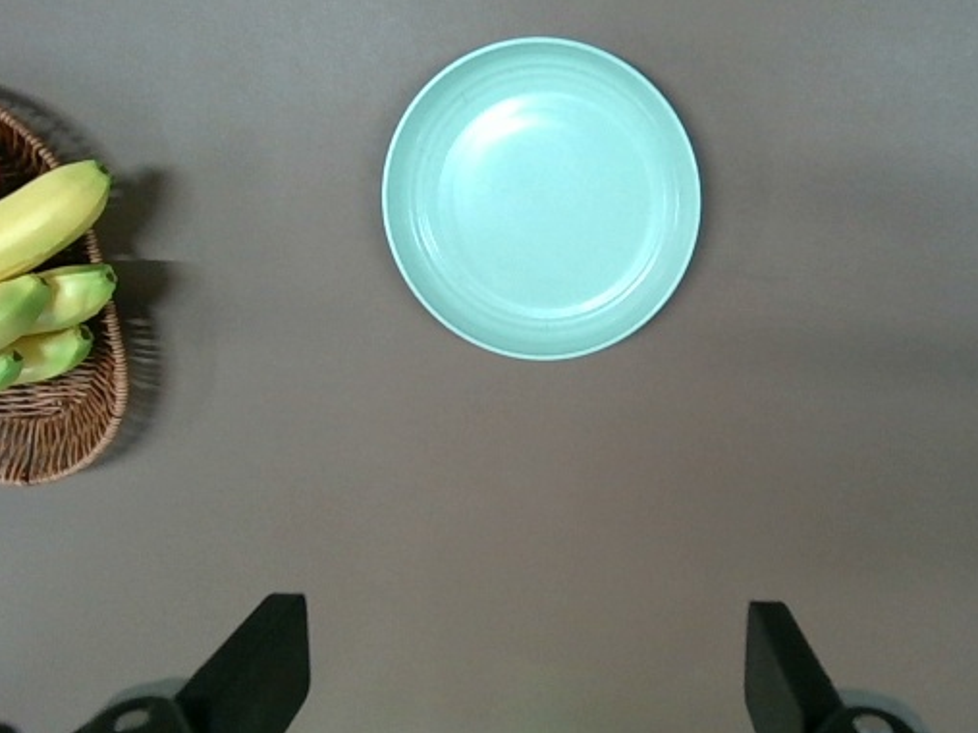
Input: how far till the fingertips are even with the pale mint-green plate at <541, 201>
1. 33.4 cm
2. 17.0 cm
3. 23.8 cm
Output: 1
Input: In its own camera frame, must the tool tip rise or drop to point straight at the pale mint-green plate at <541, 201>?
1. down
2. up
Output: 2
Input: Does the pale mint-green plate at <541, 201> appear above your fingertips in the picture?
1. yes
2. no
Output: 1
